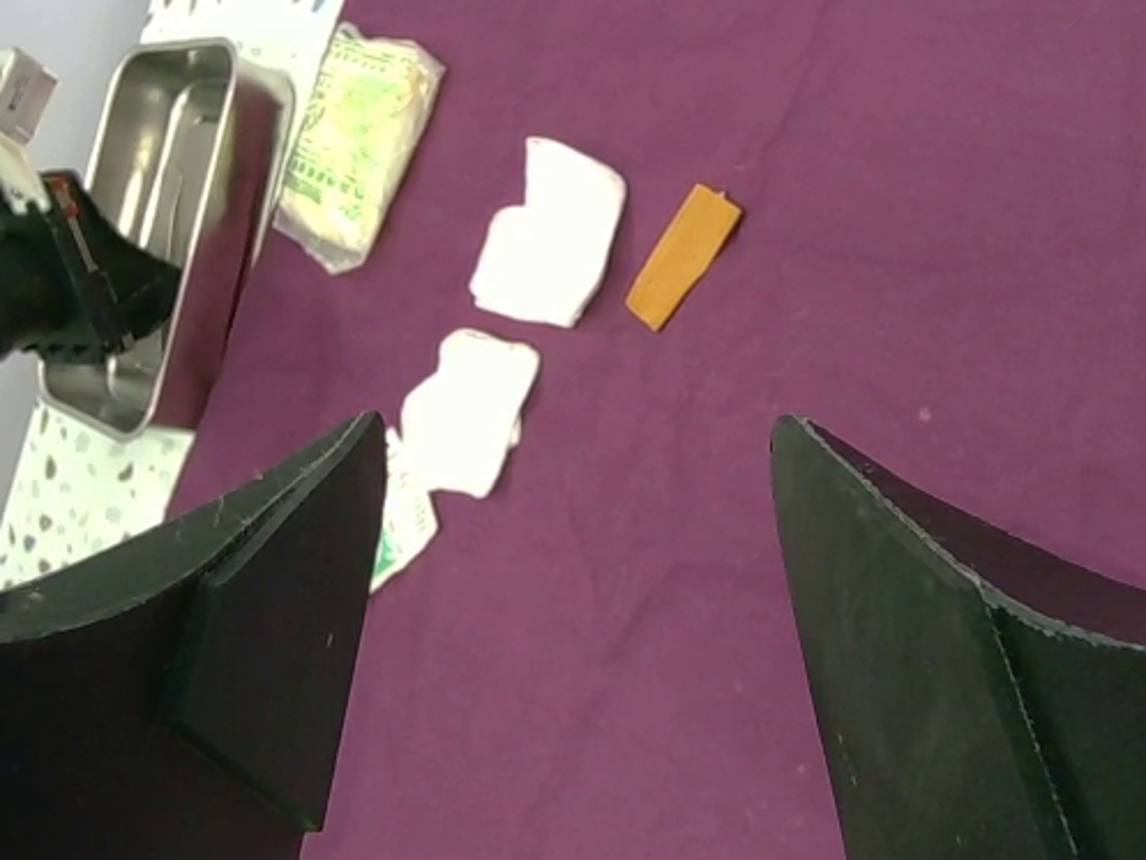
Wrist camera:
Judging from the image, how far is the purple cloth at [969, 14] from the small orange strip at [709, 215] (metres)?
I get 0.112 metres.
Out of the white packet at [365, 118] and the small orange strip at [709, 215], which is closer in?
Looks like the small orange strip.
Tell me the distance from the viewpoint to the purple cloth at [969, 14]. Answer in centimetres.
It's 30.3 centimetres away.
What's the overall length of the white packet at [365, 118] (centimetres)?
11.7 centimetres or so.
